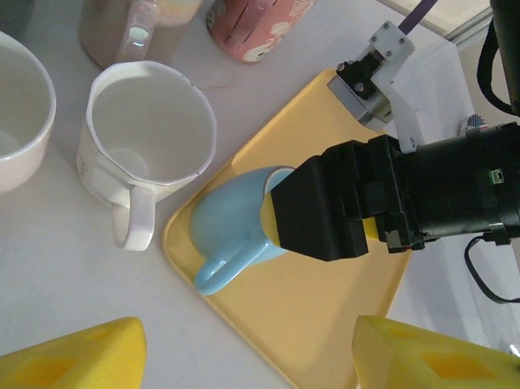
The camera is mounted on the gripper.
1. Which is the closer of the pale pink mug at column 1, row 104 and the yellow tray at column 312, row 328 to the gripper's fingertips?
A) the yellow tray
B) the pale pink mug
B
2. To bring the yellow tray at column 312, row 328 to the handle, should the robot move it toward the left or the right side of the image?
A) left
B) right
A
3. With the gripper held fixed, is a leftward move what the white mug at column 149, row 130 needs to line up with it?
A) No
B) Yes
A
